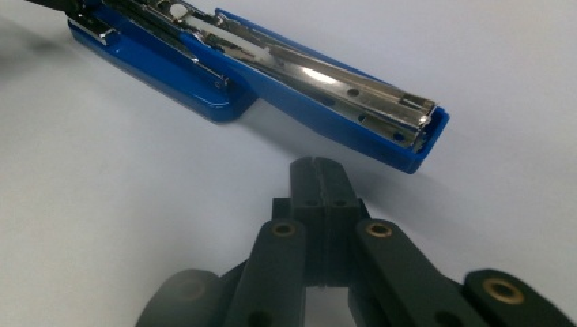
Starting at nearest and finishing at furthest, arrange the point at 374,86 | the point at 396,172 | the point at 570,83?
1. the point at 374,86
2. the point at 396,172
3. the point at 570,83

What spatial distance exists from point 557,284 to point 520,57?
4.69 inches

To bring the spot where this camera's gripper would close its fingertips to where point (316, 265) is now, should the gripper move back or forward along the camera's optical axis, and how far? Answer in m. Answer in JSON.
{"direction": "back", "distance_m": 0.035}

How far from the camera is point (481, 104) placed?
0.480ft

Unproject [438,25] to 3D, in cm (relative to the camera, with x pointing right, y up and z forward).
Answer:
(9.0, 8.2, 17.6)

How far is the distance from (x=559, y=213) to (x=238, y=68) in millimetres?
142

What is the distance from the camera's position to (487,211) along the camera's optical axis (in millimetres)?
119

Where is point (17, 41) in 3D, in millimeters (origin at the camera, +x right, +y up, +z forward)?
(-166, 74, 180)

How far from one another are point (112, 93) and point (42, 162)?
1.85 inches

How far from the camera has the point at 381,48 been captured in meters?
0.17

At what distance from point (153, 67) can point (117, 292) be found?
0.11 metres

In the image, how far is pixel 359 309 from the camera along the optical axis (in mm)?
70

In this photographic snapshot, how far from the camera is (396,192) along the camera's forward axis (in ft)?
0.41

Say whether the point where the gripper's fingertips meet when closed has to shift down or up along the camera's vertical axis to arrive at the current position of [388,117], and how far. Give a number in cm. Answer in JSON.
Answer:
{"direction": "up", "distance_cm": 2.1}

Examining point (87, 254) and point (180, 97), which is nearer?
point (87, 254)

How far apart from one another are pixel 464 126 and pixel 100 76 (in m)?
0.19

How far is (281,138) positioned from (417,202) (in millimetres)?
65

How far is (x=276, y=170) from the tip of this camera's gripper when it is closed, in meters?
0.02

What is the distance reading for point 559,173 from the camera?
4.98 inches

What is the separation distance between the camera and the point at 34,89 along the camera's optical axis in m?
0.16

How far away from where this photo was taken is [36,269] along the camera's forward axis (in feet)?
0.37

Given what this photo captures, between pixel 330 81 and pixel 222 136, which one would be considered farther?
pixel 222 136

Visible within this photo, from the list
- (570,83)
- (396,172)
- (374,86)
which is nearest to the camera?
(374,86)

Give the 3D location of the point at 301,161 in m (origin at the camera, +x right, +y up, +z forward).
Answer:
(0.004, 0.000, 0.100)

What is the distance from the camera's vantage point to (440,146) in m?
0.14

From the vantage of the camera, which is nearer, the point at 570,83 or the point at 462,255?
the point at 462,255

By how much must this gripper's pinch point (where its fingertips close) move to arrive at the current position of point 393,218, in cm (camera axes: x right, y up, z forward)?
(3.4, -1.6, 0.7)
